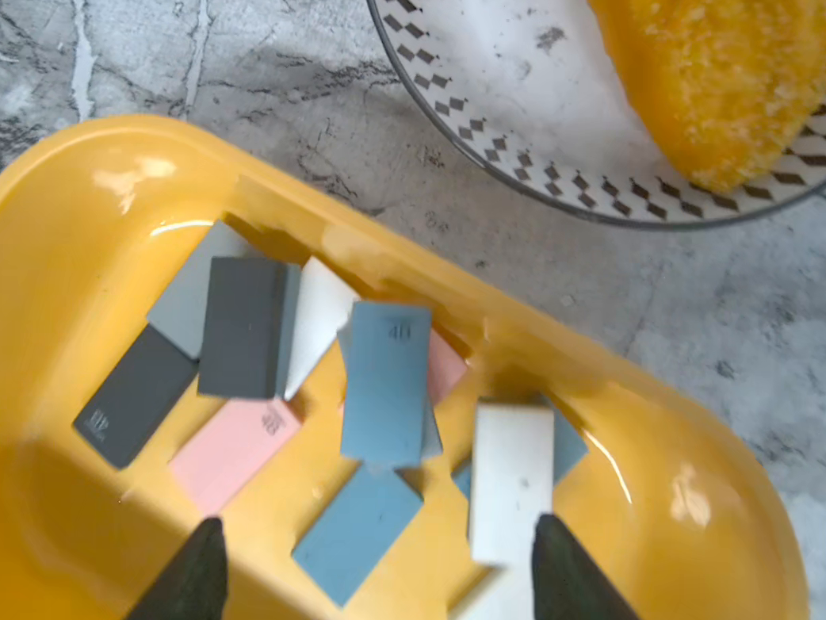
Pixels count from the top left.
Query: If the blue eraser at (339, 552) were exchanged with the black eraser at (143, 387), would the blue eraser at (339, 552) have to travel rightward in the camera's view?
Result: no
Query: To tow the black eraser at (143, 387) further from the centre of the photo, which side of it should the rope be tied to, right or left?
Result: left
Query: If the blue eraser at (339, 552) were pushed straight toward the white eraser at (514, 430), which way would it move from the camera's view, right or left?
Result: right
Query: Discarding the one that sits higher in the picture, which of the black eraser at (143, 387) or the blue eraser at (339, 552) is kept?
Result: the blue eraser
